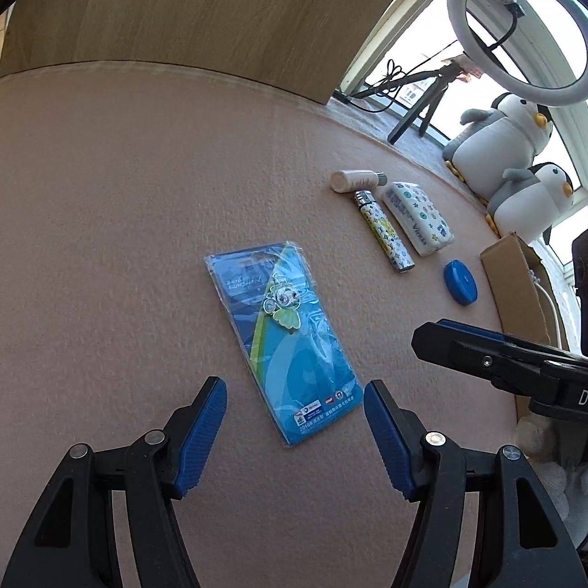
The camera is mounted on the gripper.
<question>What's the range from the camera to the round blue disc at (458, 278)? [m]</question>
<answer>0.245 metres.</answer>
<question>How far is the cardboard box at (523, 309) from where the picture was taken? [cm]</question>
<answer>25.6 centimetres.</answer>
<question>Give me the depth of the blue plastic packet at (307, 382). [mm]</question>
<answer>144 millimetres.</answer>
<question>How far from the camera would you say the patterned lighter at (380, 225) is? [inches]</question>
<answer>8.7 inches.</answer>
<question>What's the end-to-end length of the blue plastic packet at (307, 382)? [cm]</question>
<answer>10.9 centimetres.</answer>
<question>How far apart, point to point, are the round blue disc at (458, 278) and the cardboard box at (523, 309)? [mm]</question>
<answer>119 millimetres.</answer>
